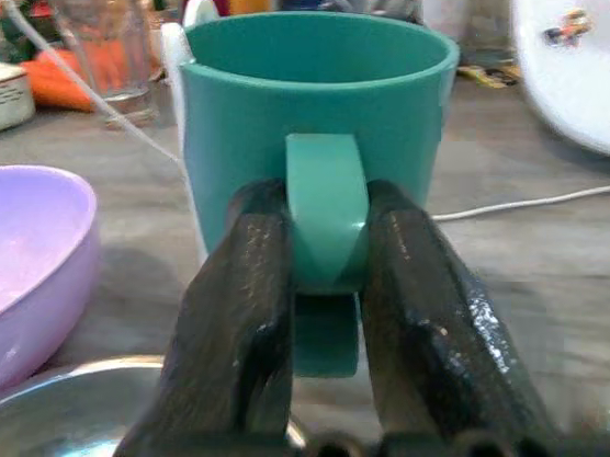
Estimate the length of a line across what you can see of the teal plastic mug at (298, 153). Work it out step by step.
True size ~ 7.0 cm
Edge pixels: (184, 133), (430, 177)
Size in the image = sqrt((430 - 184)**2 + (177 - 133)**2) = 250 px
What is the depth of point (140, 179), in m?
0.353
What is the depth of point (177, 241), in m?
0.277
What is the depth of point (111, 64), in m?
0.419
